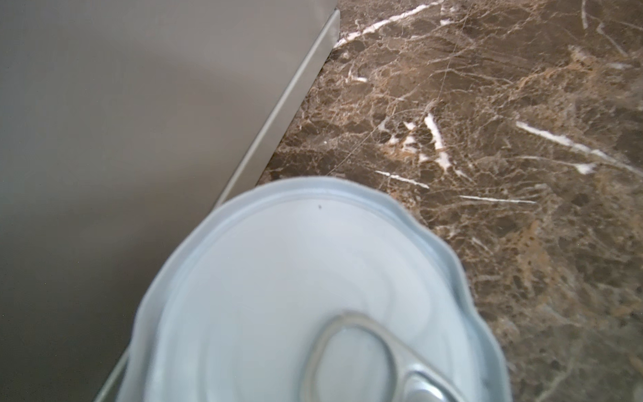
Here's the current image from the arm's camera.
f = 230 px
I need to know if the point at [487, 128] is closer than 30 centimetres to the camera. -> Yep
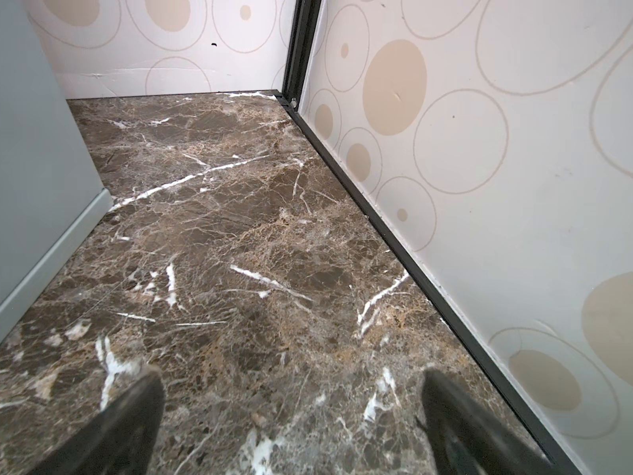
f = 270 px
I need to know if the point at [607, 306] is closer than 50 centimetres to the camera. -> Yep
